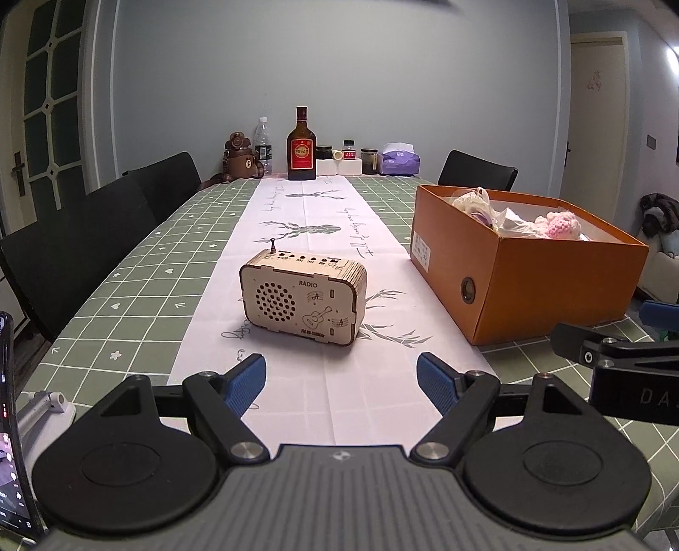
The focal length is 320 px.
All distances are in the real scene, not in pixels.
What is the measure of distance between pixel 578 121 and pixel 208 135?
2.844 m

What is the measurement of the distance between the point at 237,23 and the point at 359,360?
1251 mm

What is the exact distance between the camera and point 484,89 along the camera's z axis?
1.087 meters

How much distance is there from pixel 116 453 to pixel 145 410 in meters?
0.022

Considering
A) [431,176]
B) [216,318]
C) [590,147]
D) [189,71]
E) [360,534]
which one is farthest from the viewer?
[590,147]

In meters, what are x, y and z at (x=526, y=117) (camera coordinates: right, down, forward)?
(0.887, -0.785, 1.163)

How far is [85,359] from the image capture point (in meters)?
0.247

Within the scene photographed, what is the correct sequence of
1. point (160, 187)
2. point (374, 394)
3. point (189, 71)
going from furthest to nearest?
point (189, 71) → point (160, 187) → point (374, 394)

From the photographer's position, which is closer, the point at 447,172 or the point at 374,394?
the point at 374,394

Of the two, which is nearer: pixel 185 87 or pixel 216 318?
pixel 216 318

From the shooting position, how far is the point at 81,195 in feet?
3.632

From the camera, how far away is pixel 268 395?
241 millimetres

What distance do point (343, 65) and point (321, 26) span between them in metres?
0.190

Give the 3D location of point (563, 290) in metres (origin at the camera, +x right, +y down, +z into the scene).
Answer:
(0.240, 0.008, 0.279)

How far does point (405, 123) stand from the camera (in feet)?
3.722

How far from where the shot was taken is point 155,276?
41.2 cm

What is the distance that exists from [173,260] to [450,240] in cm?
40.6

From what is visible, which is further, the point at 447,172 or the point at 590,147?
the point at 590,147

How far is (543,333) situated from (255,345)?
0.315 metres

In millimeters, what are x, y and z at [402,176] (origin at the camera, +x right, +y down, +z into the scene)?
(234, -399, 1136)

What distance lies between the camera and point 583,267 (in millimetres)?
268

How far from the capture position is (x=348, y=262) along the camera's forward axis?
11.53 inches

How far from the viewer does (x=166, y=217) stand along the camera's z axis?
2.251 feet
